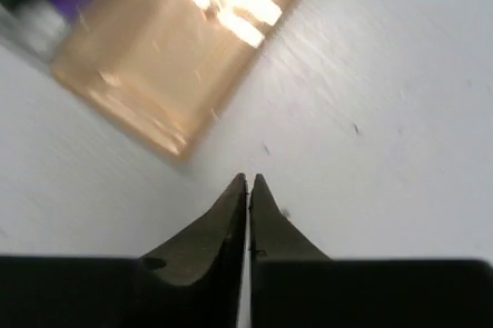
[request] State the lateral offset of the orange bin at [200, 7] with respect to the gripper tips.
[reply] Roughly 1.5 in to the left.
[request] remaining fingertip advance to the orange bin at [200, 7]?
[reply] Around 6.3 in forward.
